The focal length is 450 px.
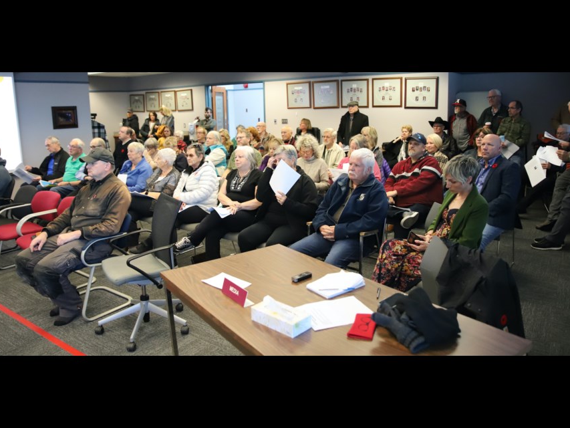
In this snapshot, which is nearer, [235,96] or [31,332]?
[31,332]

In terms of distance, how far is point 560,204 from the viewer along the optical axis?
5396 mm

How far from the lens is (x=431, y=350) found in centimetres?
163

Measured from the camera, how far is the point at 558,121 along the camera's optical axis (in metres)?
7.46

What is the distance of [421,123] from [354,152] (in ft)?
18.1

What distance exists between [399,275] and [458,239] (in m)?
0.45

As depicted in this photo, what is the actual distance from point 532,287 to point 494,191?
0.89 meters

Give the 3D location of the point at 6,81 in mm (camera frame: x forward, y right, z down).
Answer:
(7181, -4449, -2107)

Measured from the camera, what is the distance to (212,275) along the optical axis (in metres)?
2.46

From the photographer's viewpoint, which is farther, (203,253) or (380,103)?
(380,103)

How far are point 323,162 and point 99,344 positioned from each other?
290 cm

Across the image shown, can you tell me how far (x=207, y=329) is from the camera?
331cm

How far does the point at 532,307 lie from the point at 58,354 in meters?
3.49

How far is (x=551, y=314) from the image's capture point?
11.2 ft

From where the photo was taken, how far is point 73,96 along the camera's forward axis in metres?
8.29

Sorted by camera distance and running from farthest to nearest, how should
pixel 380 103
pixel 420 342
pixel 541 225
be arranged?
pixel 380 103 > pixel 541 225 > pixel 420 342

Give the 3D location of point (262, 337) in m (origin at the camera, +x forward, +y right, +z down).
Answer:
(1.78, -0.09, 0.48)

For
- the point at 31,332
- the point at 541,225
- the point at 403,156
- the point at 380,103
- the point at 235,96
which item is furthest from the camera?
the point at 235,96

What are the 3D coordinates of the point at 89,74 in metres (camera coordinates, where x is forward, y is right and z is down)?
(12.96, -5.63, -4.01)

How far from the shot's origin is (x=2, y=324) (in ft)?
11.4

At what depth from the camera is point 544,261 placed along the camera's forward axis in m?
4.58

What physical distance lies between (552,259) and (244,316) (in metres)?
3.94

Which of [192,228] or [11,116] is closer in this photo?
[192,228]
